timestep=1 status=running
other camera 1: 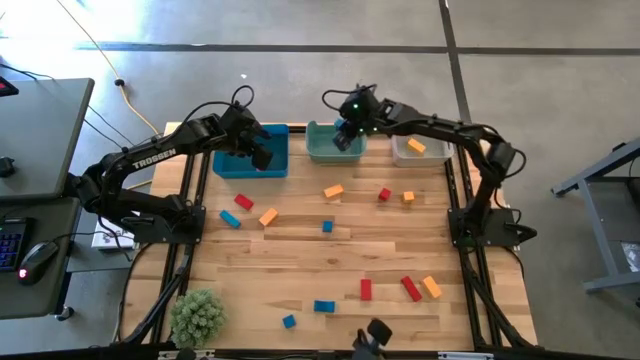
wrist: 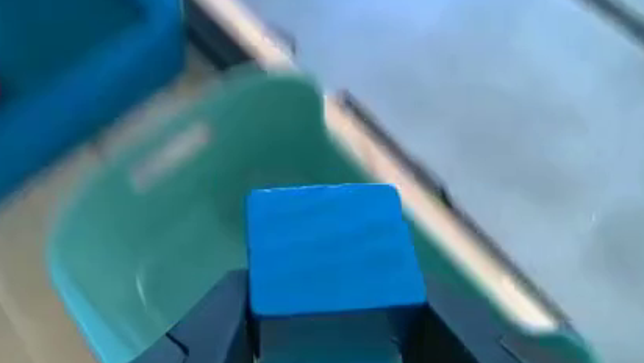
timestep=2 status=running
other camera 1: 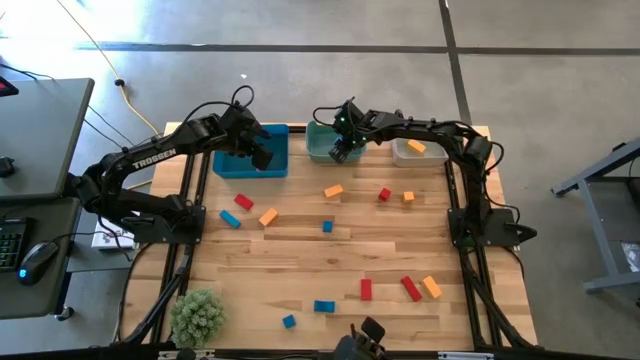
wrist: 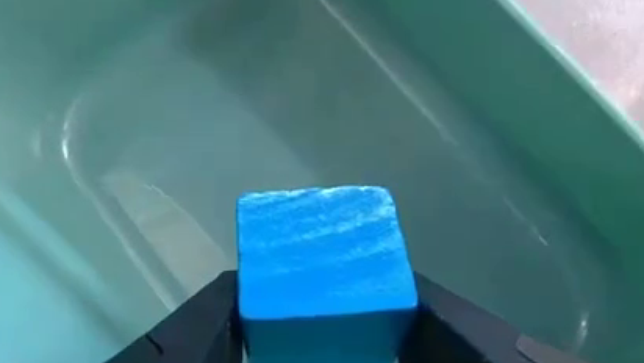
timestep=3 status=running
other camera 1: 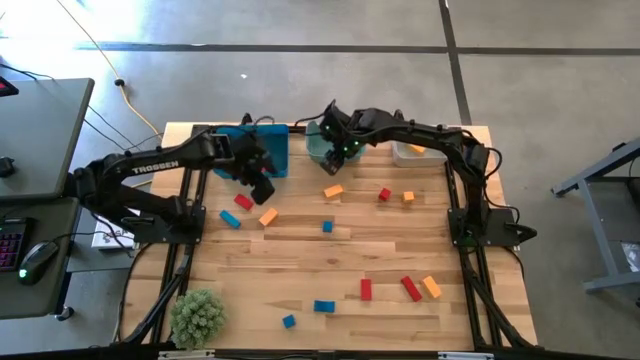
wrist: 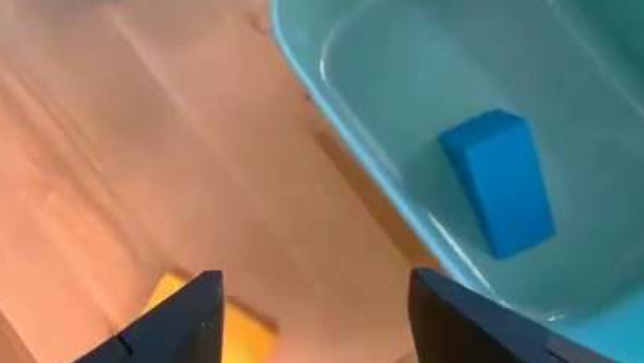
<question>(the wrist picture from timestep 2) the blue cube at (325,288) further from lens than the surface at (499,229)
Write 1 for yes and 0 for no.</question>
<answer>0</answer>
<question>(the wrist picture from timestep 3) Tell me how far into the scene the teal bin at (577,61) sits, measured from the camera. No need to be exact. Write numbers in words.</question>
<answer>Two hundred fifty-seven millimetres.</answer>
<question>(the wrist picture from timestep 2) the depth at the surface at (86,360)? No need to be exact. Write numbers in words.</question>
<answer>One hundred nine millimetres.</answer>
